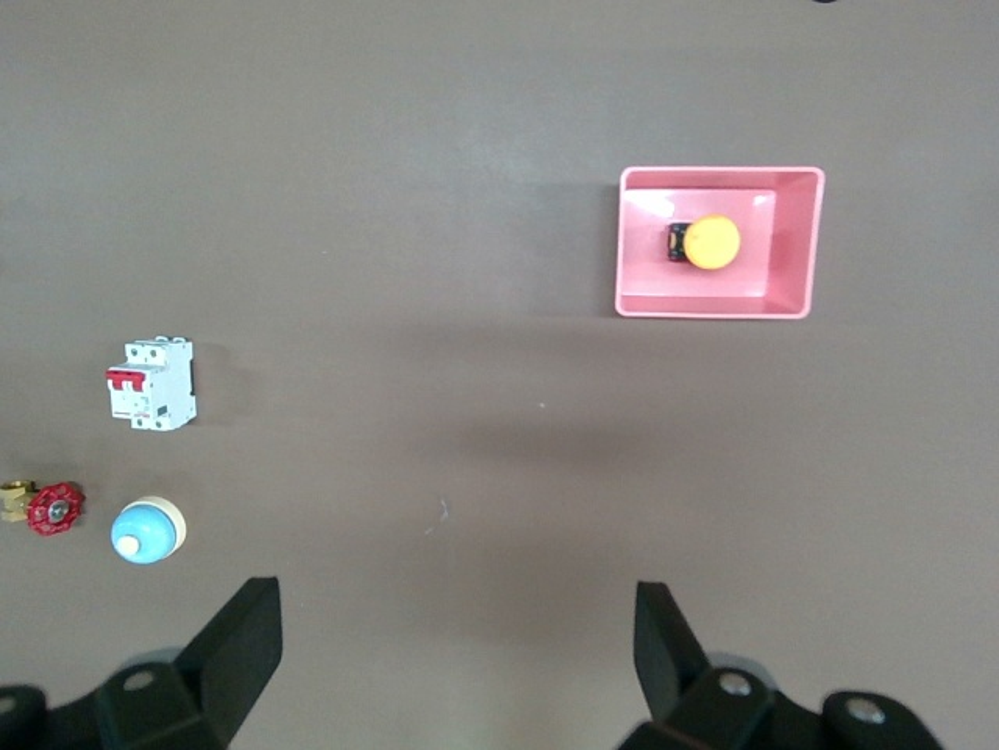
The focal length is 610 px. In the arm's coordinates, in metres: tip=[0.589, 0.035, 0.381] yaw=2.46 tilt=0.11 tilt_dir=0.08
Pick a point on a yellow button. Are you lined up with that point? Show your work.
Yellow button: at (712, 238)
Where the gripper would land: (521, 361)
Gap right in the picture ≈ 0.142 m
Gap up in the picture ≈ 0.103 m
Picture right, in the arm's axes = (cos(yaw), sin(yaw)) = (cos(2.46), sin(2.46)) = (-0.777, 0.630)
Picture up, in the arm's axes = (-sin(yaw), cos(yaw)) = (-0.630, -0.777)
Move = gap right * picture right + gap up * picture up = 0.142 * (-0.777, 0.630) + 0.103 * (-0.630, -0.777) = (-0.175, 0.009) m
Target = tip + move = (0.589, 0.035) + (-0.175, 0.009) = (0.414, 0.044) m
Length of the move = sqrt((-0.175)^2 + 0.009^2) = 0.175 m
Lined up (within 0.02 m)? 0.175 >= 0.02, so no
